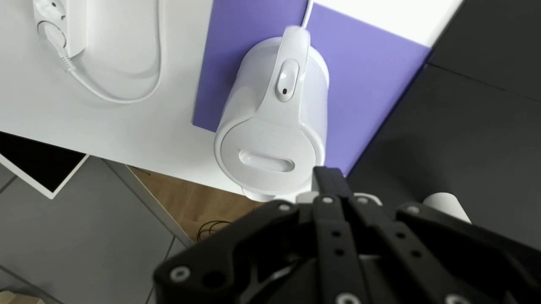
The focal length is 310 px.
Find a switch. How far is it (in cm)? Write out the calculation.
Location: (287, 79)
Edge pixels: (281, 101), (292, 59)
Apparent size = sqrt((292 - 281)^2 + (101 - 59)^2) = 43 px
True size ≈ 4.0 cm
Distance = focal length * true size / apparent size = 310 * 4.0 / 43 = 28.8 cm
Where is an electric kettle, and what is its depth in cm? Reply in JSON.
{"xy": [272, 118], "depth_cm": 30.3}
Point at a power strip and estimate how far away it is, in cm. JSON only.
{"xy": [72, 25], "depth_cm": 42.8}
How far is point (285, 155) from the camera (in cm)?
32.9
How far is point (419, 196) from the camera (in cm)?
58.4
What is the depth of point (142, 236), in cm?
173.2
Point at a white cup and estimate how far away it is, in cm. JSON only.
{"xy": [443, 204], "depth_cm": 54.9}
